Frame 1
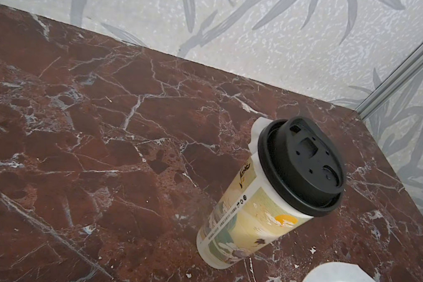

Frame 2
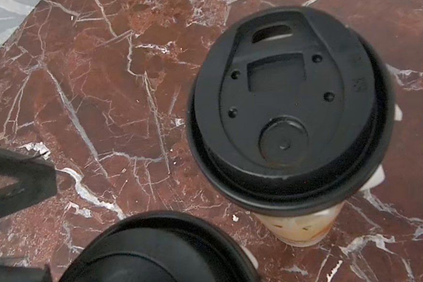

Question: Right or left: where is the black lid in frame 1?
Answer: Right

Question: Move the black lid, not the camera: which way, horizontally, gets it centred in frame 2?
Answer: Left

